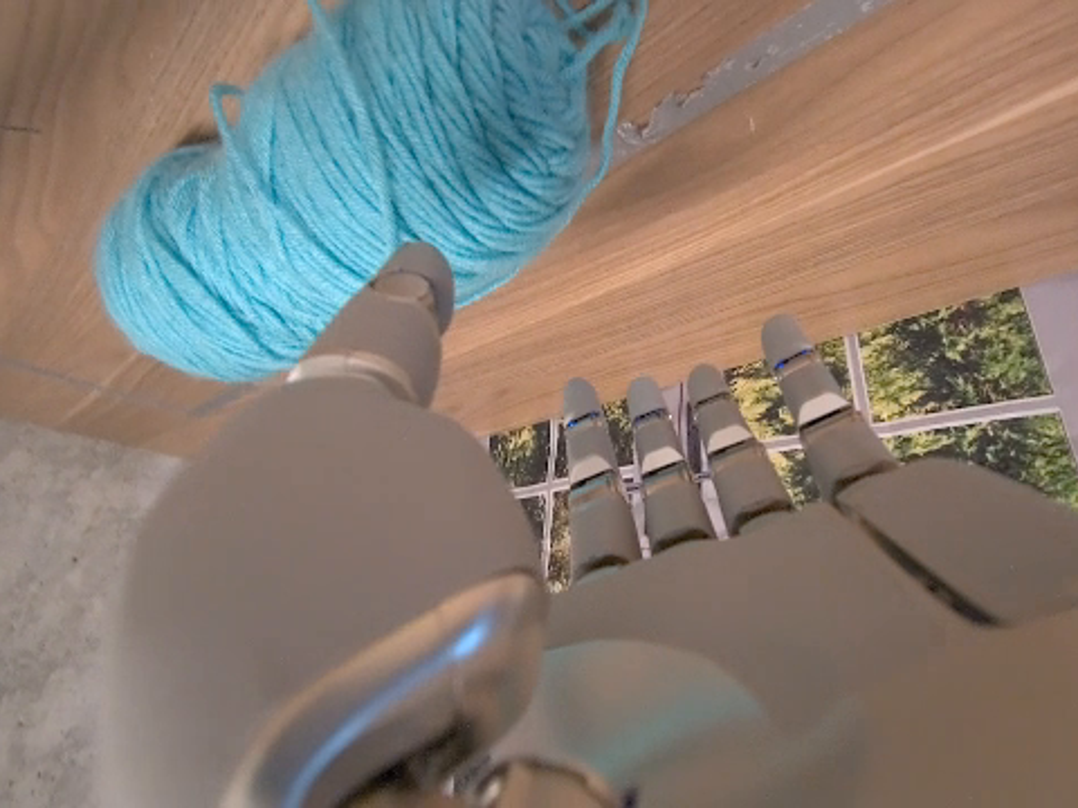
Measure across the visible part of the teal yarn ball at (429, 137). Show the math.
Real size ≈ 26.9 cm
Opposite edges: (97, 257), (625, 67)
Apparent size = √((625 − 97)² + (257 − 67)²) = 561 px
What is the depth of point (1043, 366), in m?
0.352
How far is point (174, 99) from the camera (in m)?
0.247
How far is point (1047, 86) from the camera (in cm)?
23.5
